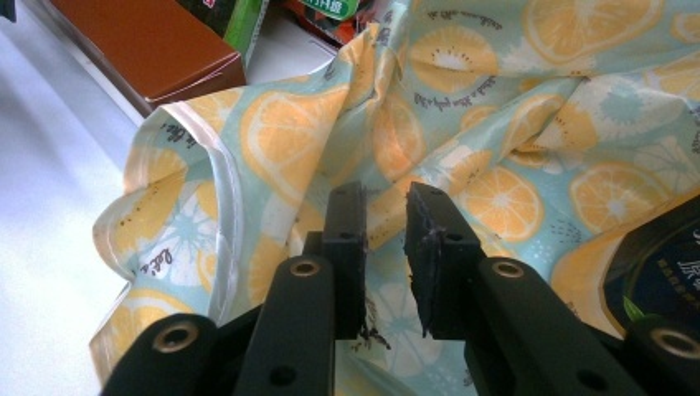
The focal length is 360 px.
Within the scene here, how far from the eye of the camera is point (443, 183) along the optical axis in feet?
0.564

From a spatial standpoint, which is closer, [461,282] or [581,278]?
[461,282]

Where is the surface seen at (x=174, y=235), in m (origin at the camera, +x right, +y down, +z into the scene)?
(-0.065, 0.014, 0.132)

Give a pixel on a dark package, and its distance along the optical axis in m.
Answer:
(661, 266), 0.117 m

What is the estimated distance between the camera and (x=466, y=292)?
7.7 centimetres

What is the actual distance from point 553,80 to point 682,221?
9.0 centimetres

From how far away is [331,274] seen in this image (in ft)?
0.236

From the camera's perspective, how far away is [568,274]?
0.157m

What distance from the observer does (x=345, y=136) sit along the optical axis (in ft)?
0.443

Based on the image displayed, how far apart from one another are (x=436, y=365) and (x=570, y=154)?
0.447 ft

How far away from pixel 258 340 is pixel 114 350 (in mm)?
76

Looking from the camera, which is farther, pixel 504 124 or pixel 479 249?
pixel 504 124

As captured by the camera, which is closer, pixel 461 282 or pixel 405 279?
pixel 461 282

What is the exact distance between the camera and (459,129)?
0.194 meters

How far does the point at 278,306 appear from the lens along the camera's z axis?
0.206 ft

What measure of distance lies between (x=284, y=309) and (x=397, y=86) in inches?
6.17

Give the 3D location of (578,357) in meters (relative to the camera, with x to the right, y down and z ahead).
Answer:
(0.032, 0.022, 0.050)

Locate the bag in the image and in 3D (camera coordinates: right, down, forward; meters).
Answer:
(497,124), at (0.075, -0.037, 0.180)

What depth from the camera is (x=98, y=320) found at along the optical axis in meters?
0.158
